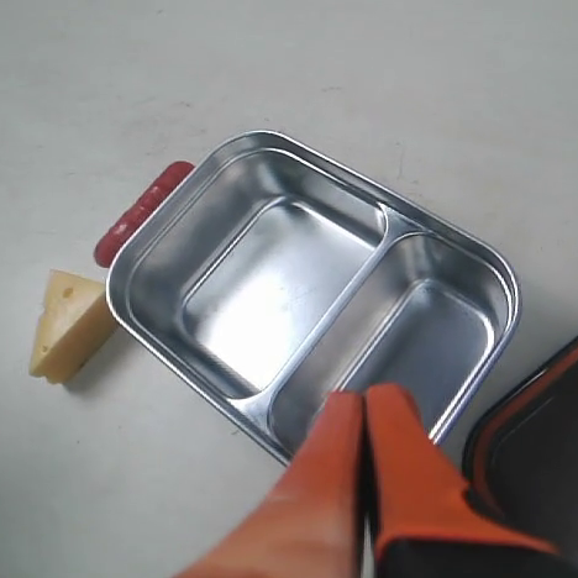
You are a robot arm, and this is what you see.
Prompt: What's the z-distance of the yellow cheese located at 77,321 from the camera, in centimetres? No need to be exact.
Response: The estimated depth of the yellow cheese located at 77,321 from the camera is 40 cm.

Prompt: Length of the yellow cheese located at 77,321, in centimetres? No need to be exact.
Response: The estimate for the length of the yellow cheese located at 77,321 is 7 cm.

